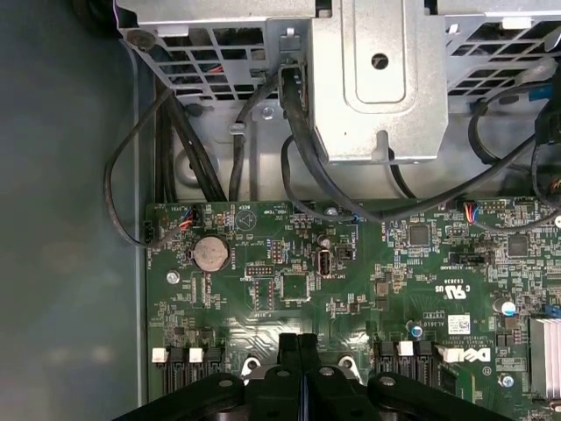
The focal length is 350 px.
Between the coin battery located at (211, 254) and the grey drive cage located at (376, 80), the one lying at greater depth is the coin battery.
The distance from the camera to pixel (387, 33) comes out to 12.5 centimeters.
Between pixel (66, 398) and pixel (184, 93), the greater distance from the camera belongs to pixel (184, 93).
The image puts pixel (338, 22) at a depth of 12.5 centimeters.
The depth at pixel (71, 341) is 13.8 centimeters.
